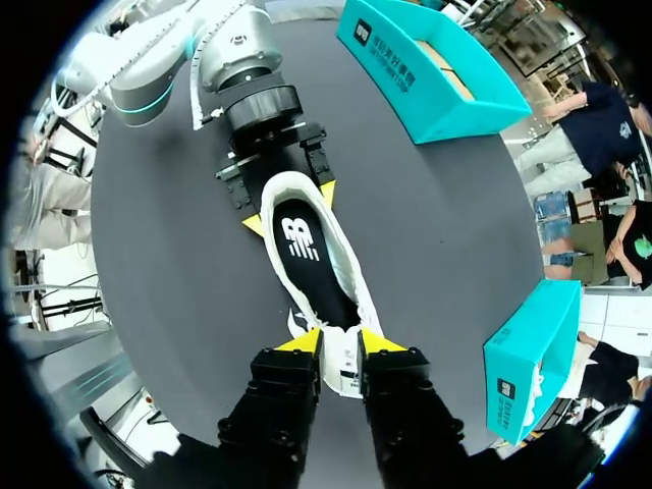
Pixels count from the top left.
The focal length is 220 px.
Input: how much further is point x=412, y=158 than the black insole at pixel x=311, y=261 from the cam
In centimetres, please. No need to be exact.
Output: 7
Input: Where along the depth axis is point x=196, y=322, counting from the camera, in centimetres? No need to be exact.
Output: 25
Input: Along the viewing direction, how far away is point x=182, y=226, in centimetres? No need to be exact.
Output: 25
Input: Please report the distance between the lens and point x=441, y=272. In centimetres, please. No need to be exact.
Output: 33
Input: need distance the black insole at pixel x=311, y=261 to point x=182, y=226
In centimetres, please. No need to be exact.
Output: 20
